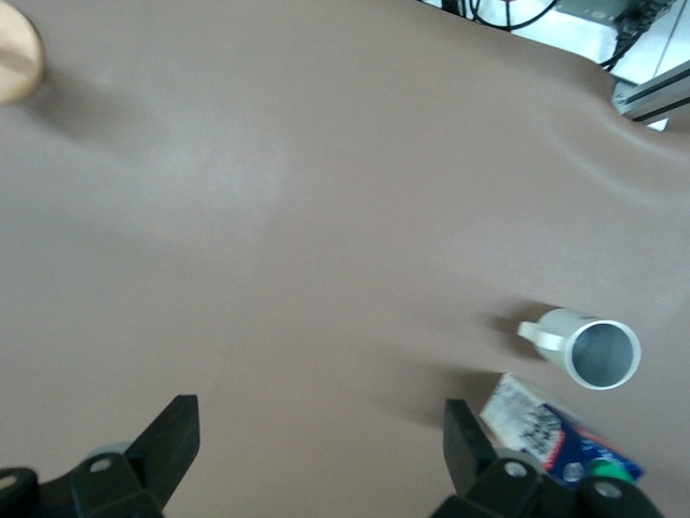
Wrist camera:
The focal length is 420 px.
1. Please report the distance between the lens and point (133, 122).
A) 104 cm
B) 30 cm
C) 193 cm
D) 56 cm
D
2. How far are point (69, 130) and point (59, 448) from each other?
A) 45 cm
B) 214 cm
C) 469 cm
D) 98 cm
A
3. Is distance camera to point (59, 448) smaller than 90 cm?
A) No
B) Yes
B
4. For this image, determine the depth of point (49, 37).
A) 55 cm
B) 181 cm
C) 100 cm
A
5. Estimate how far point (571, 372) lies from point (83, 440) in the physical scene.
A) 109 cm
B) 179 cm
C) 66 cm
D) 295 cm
C
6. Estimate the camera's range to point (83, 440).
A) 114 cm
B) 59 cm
B
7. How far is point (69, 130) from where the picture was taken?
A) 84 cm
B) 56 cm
B
